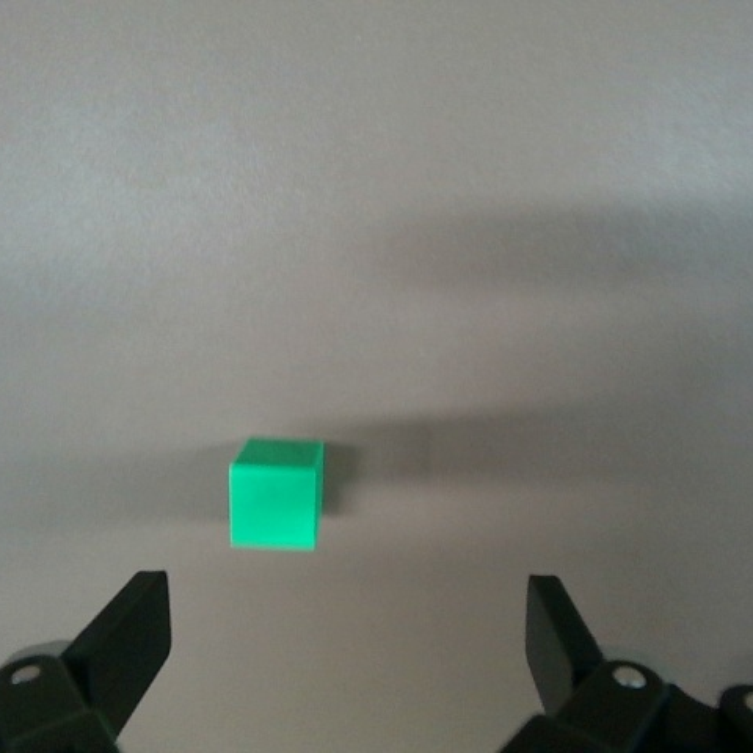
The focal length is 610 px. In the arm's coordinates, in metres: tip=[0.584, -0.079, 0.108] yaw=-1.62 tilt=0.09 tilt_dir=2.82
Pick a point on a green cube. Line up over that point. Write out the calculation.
Green cube: at (275, 494)
Going straight down, the gripper lands at: (368, 490)
Error right in the picture ~ -0.033 m
Error up in the picture ~ 0.009 m
Picture right, in the arm's axes = (cos(yaw), sin(yaw)) = (cos(-1.62), sin(-1.62)) = (-0.049, -0.999)
Picture up, in the arm's axes = (-sin(yaw), cos(yaw)) = (0.999, -0.049)
Move = error right * picture right + error up * picture up = -0.033 * (-0.049, -0.999) + 0.009 * (0.999, -0.049) = (0.011, 0.033) m
Target = tip + move = (0.584, -0.079) + (0.011, 0.033) = (0.595, -0.046) m
Distance to move = sqrt(0.011**2 + 0.033**2) = 0.035 m
Lined up before the move (within 0.02 m)? 0.035 >= 0.02, so no
